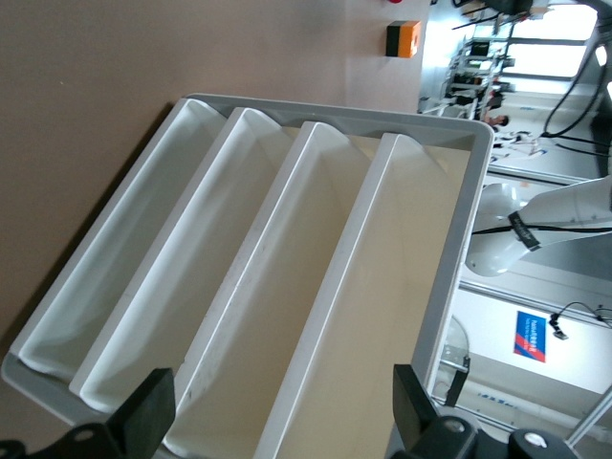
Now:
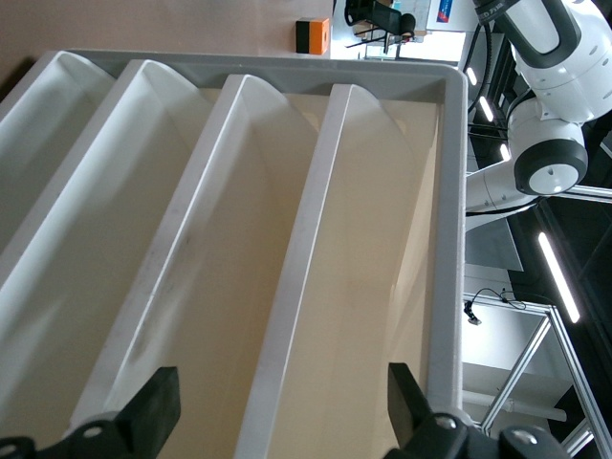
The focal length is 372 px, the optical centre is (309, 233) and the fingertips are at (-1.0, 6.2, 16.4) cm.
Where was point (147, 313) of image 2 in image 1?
[233, 297]
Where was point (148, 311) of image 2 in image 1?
[234, 296]
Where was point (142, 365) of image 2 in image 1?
[227, 332]
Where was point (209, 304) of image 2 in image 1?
[275, 294]
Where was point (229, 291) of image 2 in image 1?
[291, 285]
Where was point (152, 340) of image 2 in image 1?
[235, 316]
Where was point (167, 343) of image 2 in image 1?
[245, 318]
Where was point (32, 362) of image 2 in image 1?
[160, 319]
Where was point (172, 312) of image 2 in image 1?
[249, 297]
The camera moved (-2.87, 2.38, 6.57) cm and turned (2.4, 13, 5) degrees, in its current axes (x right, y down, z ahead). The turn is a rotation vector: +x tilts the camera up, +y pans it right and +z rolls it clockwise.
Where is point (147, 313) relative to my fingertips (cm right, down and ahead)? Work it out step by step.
Same point in image 1: (233, 297)
Lens distortion: small, but the parallax is too slight for a reliable depth
Estimated depth: about 16.3 cm
Right of the camera = (x - centre x) * depth / focal length = (147 - 309) * 16.3 / 372 = -7.1 cm
Down from the camera = (y - centre y) * depth / focal length = (313 - 233) * 16.3 / 372 = 3.5 cm
Offset = (right, down, depth) - fingertips = (-7.1, 3.5, 16.3) - (-1.0, 6.2, 16.4) = (-6.1, -2.7, -0.1) cm
Between the fingers? no
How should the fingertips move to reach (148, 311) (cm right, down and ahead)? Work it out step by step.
Same point in image 1: (234, 296)
Lens distortion: small
With the camera's turn undone = (234, 296) rotated by (-2.4, -13, -5) degrees = (146, 328)
Disparity in y = 328 - 311 = 17 px
Pixels from centre = 328 - 233 = 95 px
Depth = (focal length * move down - pixels from centre * move ahead) / disparity = (372 * 2.38 - 95 * 6.57) / 17 = (885.36 - 624.15) / 17 = 261.21 / 17 = 15.4 cm
Right of the camera = (x - centre x) * depth / focal length = (148 - 309) * 15.4 / 372 = -6.7 cm
Down from the camera = (y - centre y) * depth / focal length = (311 - 233) * 15.4 / 372 = 3.2 cm
Offset = (right, down, depth) - fingertips = (-6.7, 3.2, 15.4) - (-1.0, 6.2, 16.4) = (-5.7, -3.0, -1.0) cm
Between the fingers? no
